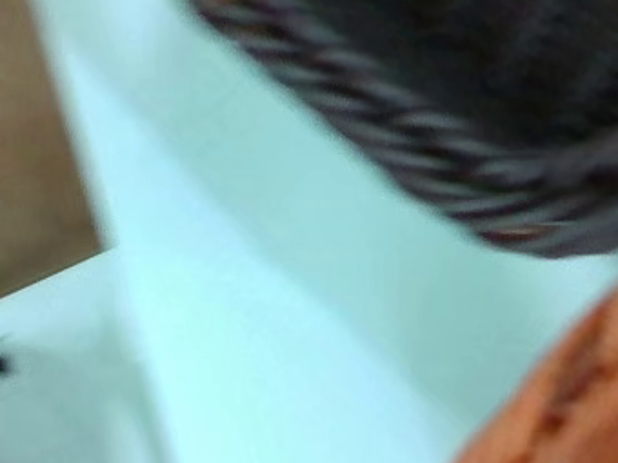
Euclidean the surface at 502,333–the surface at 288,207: 3 inches
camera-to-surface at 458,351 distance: 12 inches
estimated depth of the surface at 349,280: 12 inches
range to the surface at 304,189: 13 inches
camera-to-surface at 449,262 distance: 12 inches
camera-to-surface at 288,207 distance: 13 inches
